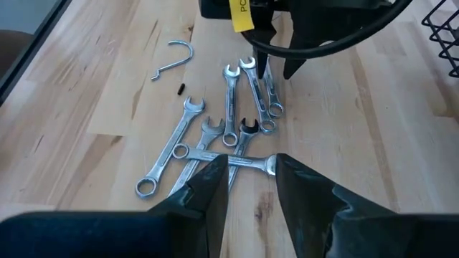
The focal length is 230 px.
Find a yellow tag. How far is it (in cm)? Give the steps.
Location: (242, 14)
Opposite edges: (231, 17), (250, 13)
Apparent size = sqrt((250 - 231)**2 + (17 - 13)**2) = 19 px
Real size ~ 1.5 cm
Distance = focal length * real size / apparent size = 230 * 1.5 / 19 = 18.2 cm
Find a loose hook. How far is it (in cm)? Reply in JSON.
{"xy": [173, 65], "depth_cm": 28.8}
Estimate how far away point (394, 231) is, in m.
0.04
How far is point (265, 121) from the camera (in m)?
0.26
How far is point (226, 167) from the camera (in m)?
0.10
